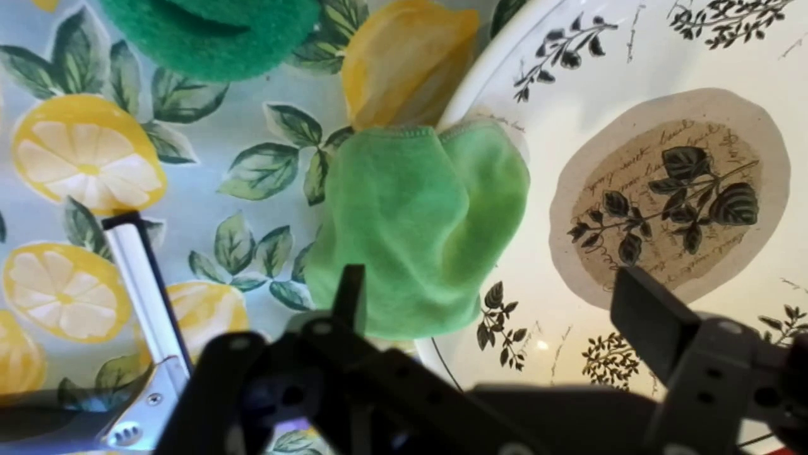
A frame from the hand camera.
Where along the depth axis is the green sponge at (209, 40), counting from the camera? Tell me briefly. Estimated at 8.1 in.
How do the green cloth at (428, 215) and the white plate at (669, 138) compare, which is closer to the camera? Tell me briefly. The green cloth is closest.
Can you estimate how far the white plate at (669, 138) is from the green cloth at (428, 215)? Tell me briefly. It's about 6.7 in.
